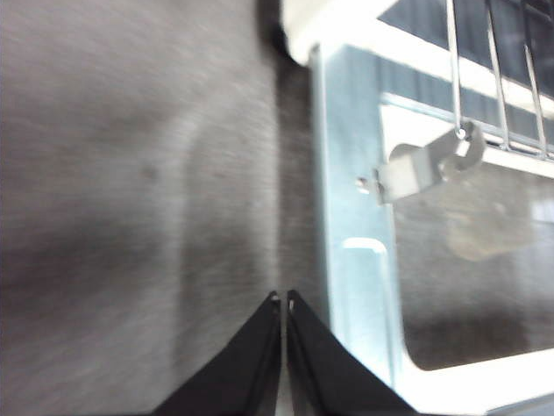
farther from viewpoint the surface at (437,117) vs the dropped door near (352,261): the surface at (437,117)
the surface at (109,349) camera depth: 13.3 centimetres
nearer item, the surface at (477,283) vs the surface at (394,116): the surface at (394,116)
